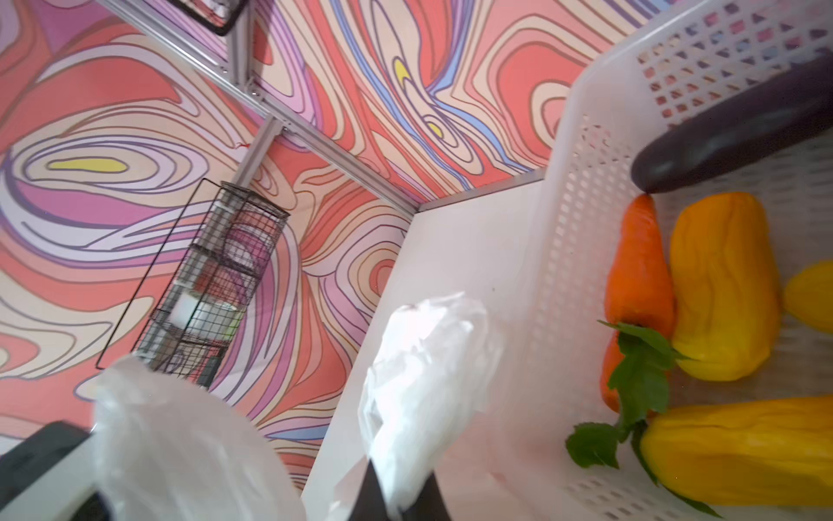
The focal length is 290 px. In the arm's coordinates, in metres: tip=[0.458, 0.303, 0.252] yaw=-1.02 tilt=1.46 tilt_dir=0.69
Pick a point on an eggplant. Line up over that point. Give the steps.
Eggplant: pixel (692, 153)
Where the gripper would land: (396, 426)
Offset right in the picture ≈ 0.165 m
Offset up in the picture ≈ 0.184 m
Picture right, in the arm's axes = (cos(yaw), sin(yaw)) = (cos(-1.02), sin(-1.02)) = (0.523, -0.852)
Picture up, in the arm's axes = (-sin(yaw), cos(yaw)) = (0.852, 0.523)
Move = offset right * picture right + offset up * picture up = 0.165 * (0.523, -0.852) + 0.184 * (0.852, 0.523) = (0.243, -0.044) m
Target = tip + move = (0.458, 0.303) + (0.243, -0.044) = (0.701, 0.259) m
Length of the move = sqrt(0.243^2 + (-0.044)^2) = 0.247 m
Lined up to begin with (within 0.02 m)? 0.247 >= 0.02, so no
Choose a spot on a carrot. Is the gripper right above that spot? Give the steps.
Carrot: pixel (640, 288)
Where the gripper would land: (396, 426)
Offset right in the picture ≈ 0.076 m
Offset up in the picture ≈ 0.100 m
Picture right, in the arm's axes = (cos(yaw), sin(yaw)) = (cos(-1.02), sin(-1.02)) = (0.523, -0.852)
Picture up, in the arm's axes = (-sin(yaw), cos(yaw)) = (0.852, 0.523)
Move = offset right * picture right + offset up * picture up = 0.076 * (0.523, -0.852) + 0.100 * (0.852, 0.523) = (0.125, -0.012) m
Target = tip + move = (0.458, 0.303) + (0.125, -0.012) = (0.583, 0.291) m
Length of the move = sqrt(0.125^2 + (-0.012)^2) = 0.126 m
Lined up (within 0.02 m)? 0.126 >= 0.02, so no
